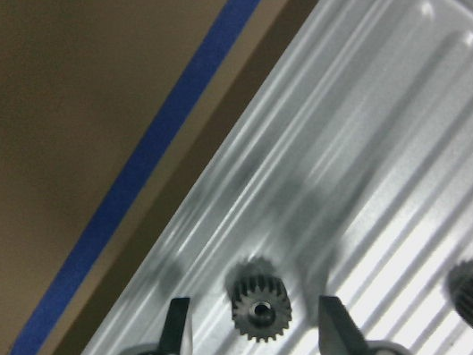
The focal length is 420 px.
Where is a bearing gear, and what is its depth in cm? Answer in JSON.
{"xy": [260, 300], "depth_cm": 14.6}
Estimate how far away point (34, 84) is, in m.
0.151
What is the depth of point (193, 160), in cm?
15.3
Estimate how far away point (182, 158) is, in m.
0.153
